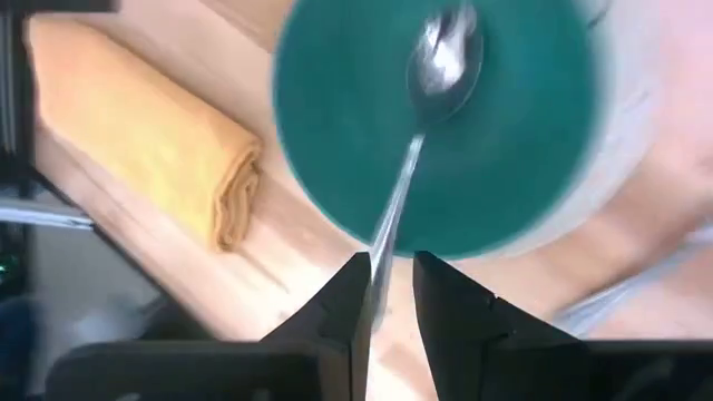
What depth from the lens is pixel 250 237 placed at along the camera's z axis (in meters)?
0.34

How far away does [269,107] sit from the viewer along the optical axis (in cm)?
26.6

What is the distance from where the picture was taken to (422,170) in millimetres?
204

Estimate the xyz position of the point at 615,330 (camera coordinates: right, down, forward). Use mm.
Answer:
(165, 81, 229)

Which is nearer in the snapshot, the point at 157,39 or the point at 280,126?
the point at 280,126

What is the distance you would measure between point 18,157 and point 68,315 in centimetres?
29.0

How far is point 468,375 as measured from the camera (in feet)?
0.21

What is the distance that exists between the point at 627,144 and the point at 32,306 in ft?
2.75

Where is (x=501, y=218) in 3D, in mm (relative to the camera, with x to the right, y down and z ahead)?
(63, 7, 159)

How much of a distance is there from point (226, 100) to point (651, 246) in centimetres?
29.6

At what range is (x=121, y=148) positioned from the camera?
0.31 meters

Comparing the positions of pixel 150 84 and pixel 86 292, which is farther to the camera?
pixel 86 292

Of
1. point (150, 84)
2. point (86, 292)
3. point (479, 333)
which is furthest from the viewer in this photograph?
point (86, 292)

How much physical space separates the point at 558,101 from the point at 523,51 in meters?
0.03

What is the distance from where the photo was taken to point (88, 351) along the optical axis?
0.117ft

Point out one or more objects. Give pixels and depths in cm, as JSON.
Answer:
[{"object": "metal spoon", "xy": [446, 56], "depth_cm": 19.1}]

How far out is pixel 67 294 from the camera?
0.57 m

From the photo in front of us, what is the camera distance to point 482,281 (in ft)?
0.83
